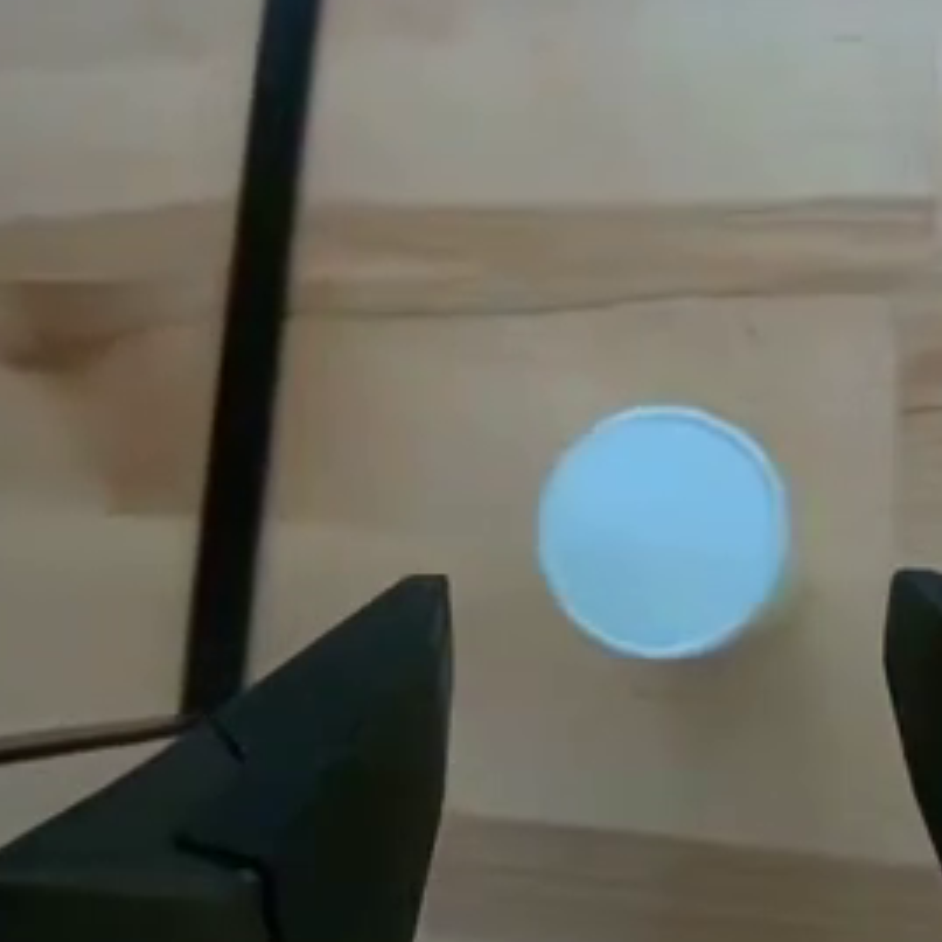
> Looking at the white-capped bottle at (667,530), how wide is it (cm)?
2.6 cm
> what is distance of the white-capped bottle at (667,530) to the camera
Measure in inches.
4.7 in
